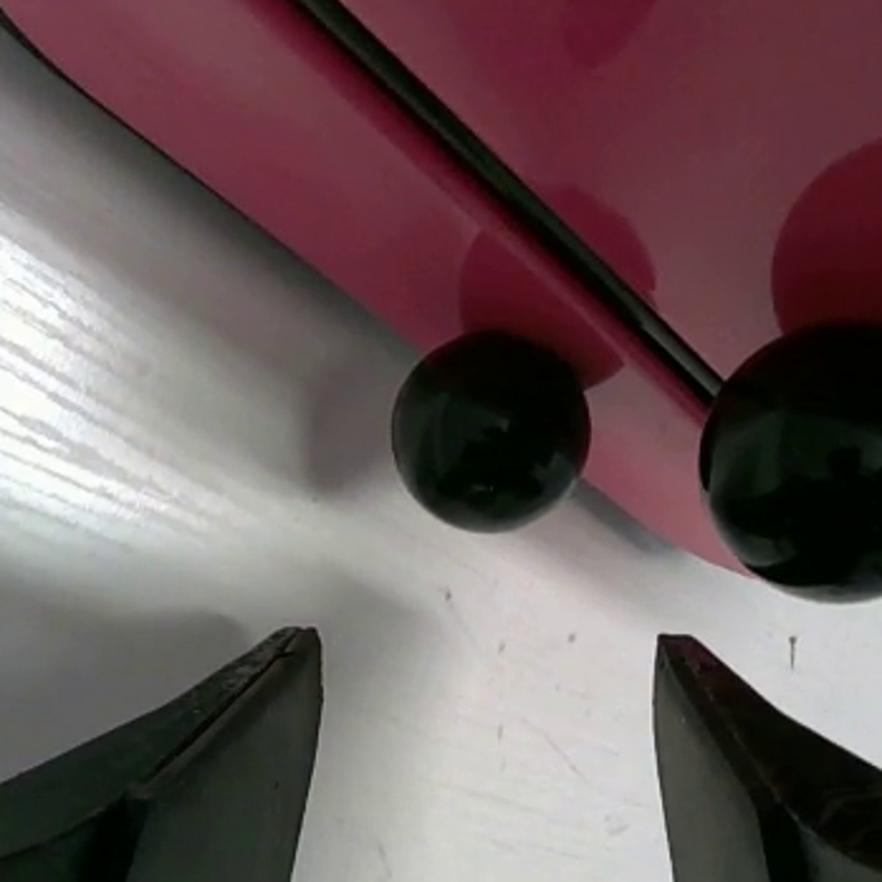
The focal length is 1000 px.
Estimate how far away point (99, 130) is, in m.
0.14
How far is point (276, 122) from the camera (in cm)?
11.6
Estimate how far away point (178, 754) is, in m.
0.10
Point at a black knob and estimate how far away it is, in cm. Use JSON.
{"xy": [845, 443], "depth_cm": 10.2}
